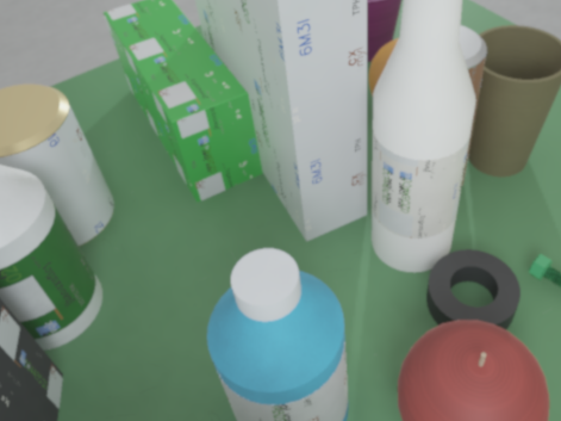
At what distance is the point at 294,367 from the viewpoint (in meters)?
0.275

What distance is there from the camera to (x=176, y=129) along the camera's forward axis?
43.3 cm

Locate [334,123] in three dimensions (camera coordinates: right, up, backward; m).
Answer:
(0.035, 0.056, -0.379)

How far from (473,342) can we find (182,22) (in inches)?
14.21

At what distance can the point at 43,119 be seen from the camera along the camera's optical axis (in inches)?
16.01

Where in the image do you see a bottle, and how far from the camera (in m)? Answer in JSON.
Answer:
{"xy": [423, 111], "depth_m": 0.316}

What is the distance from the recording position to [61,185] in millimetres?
428

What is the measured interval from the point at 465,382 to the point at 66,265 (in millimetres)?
251

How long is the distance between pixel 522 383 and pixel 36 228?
280 mm

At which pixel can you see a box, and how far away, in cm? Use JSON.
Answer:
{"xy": [186, 96], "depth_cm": 44.5}

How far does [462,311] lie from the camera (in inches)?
14.96

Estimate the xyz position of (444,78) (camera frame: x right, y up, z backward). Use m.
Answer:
(0.088, 0.071, -0.307)

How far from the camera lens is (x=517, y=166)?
1.529ft

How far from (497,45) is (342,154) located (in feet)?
0.524

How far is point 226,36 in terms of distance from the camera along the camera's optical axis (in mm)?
437

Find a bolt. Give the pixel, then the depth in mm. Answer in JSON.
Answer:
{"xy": [554, 276], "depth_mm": 398}

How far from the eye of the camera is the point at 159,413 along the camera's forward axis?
1.255 ft
